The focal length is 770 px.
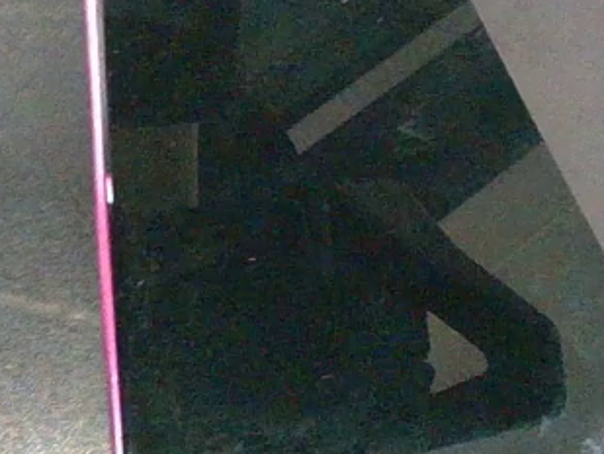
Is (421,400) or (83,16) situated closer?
(83,16)

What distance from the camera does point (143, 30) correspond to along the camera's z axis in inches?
3.46

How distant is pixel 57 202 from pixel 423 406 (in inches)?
2.26

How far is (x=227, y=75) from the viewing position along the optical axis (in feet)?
0.300

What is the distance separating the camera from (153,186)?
0.303 feet

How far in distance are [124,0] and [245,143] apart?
0.022m

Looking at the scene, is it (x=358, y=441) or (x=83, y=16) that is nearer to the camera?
(x=83, y=16)

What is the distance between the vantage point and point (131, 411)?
0.324 feet

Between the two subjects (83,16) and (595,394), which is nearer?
(83,16)

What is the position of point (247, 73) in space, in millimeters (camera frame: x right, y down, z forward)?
(-7, -19, 92)

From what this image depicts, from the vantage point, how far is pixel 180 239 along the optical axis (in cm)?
9.5

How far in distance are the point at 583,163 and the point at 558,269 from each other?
0.61 inches

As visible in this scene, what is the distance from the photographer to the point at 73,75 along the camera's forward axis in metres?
0.087

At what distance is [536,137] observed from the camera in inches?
4.12

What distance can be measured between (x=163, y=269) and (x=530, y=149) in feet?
0.170

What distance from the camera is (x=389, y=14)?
0.311 feet

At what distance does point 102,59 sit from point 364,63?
32 millimetres

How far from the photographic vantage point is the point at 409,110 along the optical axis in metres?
0.099

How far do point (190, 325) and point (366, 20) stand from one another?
4.4cm

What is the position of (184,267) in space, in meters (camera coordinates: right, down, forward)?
(-0.015, 0.005, 0.096)

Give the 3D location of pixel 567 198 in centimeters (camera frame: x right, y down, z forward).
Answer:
(3.7, -0.4, 10.8)
